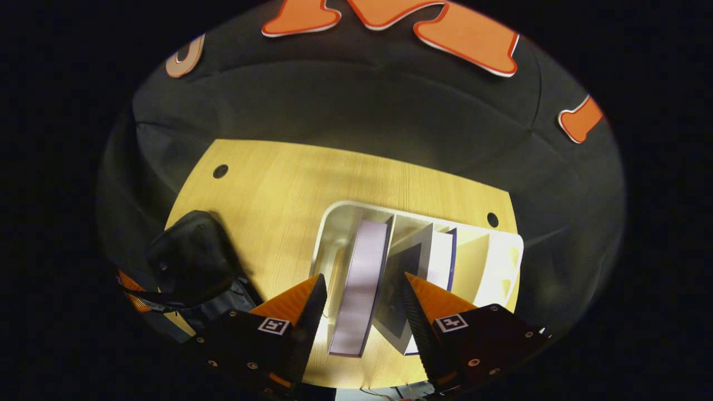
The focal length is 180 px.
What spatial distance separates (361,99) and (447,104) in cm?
14.6

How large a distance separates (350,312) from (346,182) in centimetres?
35.4

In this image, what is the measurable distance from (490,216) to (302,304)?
0.576 metres

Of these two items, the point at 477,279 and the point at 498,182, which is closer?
the point at 477,279

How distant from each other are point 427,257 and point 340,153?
408 millimetres

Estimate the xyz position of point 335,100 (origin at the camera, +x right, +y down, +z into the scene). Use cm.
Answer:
(-4.0, -21.8, 27.3)

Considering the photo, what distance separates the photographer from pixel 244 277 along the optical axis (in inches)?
11.04

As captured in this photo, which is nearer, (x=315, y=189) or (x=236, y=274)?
(x=236, y=274)

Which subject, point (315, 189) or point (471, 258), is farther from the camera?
point (315, 189)

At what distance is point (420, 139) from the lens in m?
0.340

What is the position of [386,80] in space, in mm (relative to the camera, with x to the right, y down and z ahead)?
(43, -214, 205)

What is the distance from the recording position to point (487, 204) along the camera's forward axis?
466 millimetres

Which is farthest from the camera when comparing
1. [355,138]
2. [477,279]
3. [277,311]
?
[355,138]

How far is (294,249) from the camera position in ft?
1.130

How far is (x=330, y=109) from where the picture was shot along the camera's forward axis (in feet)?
0.991

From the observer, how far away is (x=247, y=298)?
25.4cm

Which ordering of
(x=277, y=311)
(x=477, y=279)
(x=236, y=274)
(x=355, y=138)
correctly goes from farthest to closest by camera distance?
(x=355, y=138)
(x=236, y=274)
(x=477, y=279)
(x=277, y=311)

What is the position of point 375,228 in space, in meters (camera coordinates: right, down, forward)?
(0.016, 0.024, 0.165)

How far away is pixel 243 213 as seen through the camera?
36.6 centimetres

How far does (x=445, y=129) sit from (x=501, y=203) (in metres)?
0.420

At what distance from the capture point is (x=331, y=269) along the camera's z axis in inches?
13.06

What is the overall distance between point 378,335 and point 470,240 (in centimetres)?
28.1

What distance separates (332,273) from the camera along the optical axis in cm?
32.9
